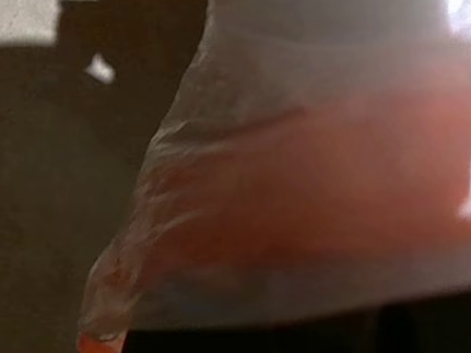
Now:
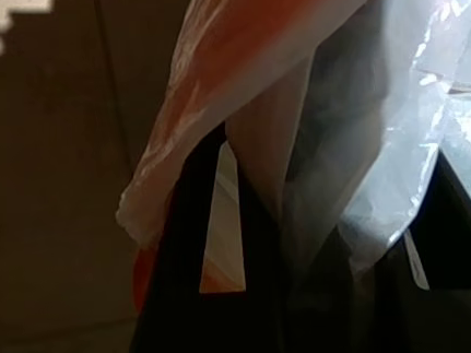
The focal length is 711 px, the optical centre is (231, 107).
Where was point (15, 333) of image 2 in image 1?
out of view
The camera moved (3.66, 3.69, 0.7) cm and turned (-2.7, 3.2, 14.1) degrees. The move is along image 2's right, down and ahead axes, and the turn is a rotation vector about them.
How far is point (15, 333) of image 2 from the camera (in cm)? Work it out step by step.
Same point in image 1: out of view, so can't triangulate
Depth ~ 39.9 cm
